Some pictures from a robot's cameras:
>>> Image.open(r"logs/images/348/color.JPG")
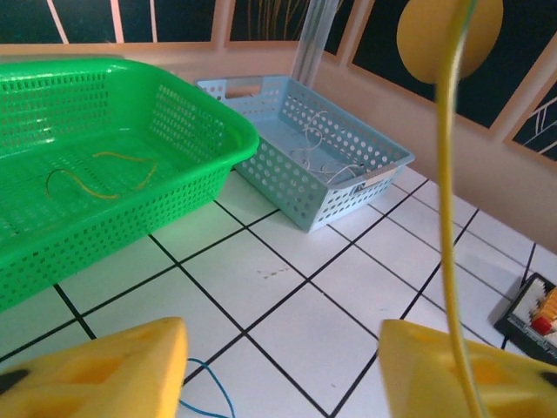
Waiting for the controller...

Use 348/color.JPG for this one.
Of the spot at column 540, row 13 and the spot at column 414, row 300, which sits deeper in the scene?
spot at column 540, row 13
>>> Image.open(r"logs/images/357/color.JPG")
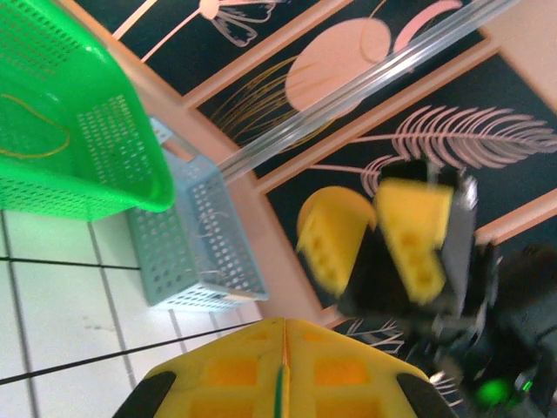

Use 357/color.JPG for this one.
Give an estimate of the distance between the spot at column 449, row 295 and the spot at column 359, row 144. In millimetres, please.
667
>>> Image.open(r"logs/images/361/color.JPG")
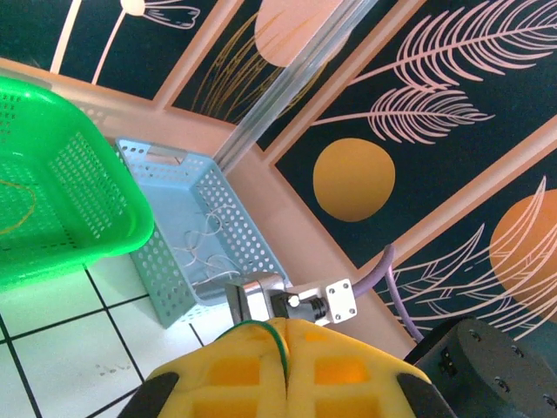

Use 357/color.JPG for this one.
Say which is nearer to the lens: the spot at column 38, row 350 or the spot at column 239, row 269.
spot at column 38, row 350
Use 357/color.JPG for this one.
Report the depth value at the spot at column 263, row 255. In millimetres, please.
823
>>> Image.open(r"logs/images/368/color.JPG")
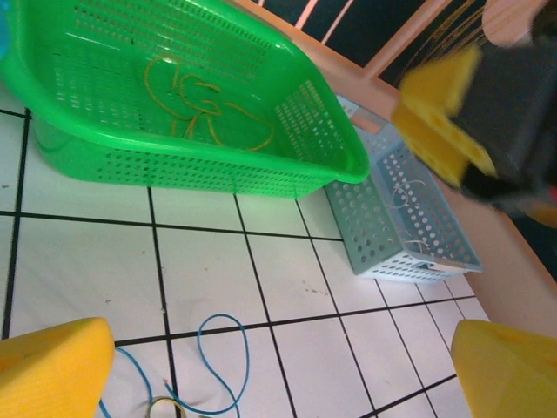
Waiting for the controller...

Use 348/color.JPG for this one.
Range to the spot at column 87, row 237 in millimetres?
281
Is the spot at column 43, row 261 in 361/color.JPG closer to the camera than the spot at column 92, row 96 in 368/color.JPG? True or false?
True.
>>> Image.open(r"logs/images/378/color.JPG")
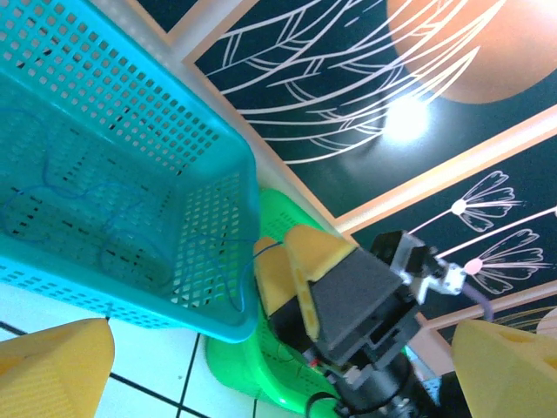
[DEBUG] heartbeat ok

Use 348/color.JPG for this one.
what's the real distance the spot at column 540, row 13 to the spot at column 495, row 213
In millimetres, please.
333
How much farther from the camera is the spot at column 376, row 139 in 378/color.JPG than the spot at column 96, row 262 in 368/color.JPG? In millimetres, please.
200
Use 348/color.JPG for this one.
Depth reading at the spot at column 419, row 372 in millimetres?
71
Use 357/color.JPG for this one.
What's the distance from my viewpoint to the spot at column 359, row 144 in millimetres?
803
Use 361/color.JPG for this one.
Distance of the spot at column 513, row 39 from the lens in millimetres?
577
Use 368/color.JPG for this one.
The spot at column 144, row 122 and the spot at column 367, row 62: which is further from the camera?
spot at column 367, row 62
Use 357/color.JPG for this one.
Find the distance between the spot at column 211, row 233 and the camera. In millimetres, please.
647
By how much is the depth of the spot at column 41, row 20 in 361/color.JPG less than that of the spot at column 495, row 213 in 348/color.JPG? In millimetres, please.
250
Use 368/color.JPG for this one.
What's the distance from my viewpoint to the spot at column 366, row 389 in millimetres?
351
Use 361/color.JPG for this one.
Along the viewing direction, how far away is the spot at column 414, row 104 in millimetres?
661
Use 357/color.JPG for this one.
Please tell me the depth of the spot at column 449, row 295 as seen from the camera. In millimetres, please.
175
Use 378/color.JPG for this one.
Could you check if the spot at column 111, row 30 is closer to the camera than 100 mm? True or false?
False.
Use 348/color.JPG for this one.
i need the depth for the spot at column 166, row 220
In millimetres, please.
373
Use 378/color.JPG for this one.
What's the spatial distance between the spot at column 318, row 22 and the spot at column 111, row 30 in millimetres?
212
